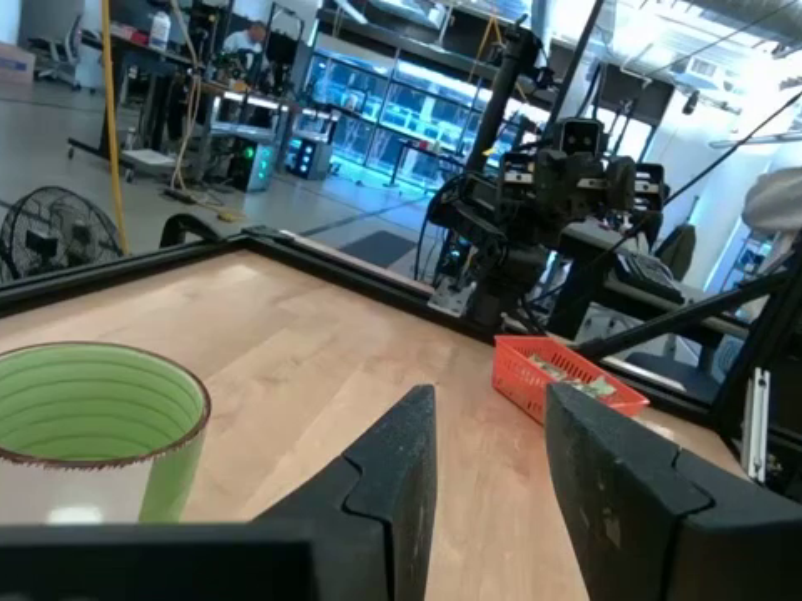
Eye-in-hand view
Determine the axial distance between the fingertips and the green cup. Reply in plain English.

About 11.2 cm along the axis.

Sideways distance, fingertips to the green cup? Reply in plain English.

Close to 17.2 cm left.

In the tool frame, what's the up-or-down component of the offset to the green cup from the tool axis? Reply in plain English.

Around 7.3 cm down, I think.

